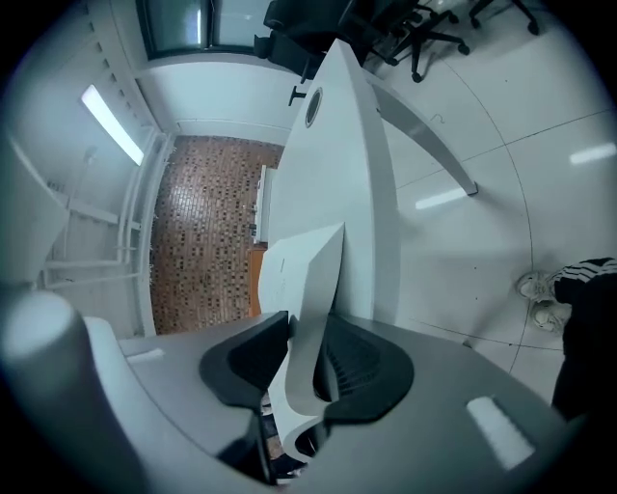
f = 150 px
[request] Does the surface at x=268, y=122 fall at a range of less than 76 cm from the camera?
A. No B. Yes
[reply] A
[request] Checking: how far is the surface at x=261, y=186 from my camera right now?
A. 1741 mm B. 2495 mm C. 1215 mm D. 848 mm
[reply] A
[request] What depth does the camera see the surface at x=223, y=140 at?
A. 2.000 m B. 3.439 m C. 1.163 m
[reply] A
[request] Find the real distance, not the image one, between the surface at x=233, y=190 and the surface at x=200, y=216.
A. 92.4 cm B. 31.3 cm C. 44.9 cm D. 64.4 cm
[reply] D
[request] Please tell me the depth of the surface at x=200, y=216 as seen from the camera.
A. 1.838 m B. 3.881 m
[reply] A
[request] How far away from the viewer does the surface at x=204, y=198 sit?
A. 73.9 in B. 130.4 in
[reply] A
